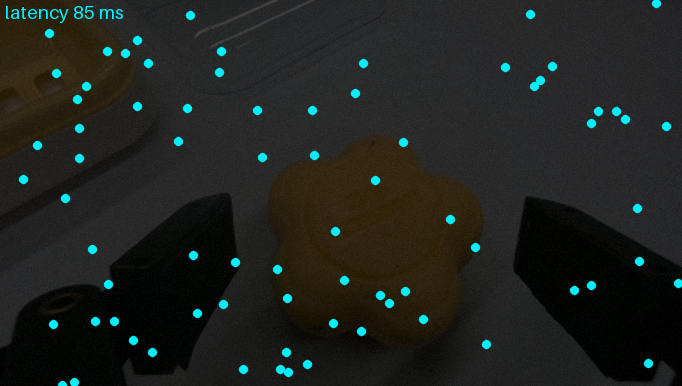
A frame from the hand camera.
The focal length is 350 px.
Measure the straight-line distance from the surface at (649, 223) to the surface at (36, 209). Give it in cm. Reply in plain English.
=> 28 centimetres
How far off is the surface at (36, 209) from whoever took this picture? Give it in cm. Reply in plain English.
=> The camera is 13 centimetres from the surface at (36, 209).
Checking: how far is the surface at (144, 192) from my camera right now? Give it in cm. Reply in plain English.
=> Maybe 16 centimetres.
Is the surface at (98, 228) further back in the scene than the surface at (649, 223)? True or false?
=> False
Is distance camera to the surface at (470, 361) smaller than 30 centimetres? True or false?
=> True
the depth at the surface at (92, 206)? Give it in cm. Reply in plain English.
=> About 14 centimetres from the camera.
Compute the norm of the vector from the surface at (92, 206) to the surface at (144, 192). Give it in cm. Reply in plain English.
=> Close to 2 centimetres.
